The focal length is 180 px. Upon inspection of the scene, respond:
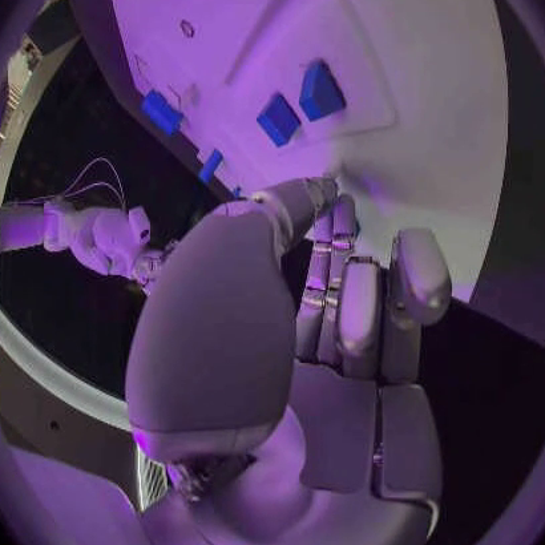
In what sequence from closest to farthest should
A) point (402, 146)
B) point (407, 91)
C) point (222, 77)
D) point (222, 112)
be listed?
point (407, 91), point (402, 146), point (222, 77), point (222, 112)

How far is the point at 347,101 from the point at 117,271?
41.4 centimetres

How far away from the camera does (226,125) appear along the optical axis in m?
0.163

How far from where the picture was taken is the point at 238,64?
0.084 m

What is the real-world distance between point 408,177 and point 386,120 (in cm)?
3.5

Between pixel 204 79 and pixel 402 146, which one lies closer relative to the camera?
pixel 402 146

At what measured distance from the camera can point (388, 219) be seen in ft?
0.402

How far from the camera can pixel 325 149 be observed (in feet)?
0.366

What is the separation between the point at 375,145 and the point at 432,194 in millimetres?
42

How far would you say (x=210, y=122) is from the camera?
17.9cm

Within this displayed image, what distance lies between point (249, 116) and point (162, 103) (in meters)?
0.171

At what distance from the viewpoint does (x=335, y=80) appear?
0.061 meters

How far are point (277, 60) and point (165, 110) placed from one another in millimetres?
218

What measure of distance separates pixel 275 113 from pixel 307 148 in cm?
4.2

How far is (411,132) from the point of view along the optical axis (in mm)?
59

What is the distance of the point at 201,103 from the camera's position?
153mm

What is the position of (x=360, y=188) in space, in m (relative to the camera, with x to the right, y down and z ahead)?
(0.067, -0.050, 0.118)

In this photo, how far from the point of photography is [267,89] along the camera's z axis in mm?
90

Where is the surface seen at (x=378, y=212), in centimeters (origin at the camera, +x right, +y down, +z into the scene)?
(8.5, -3.8, 12.5)

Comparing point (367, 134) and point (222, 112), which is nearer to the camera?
point (367, 134)

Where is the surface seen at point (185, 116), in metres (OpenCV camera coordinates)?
(-0.132, -0.183, 0.207)

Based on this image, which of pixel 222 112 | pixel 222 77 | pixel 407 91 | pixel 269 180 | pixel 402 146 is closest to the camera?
pixel 407 91

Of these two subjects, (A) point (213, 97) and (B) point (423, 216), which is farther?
(A) point (213, 97)
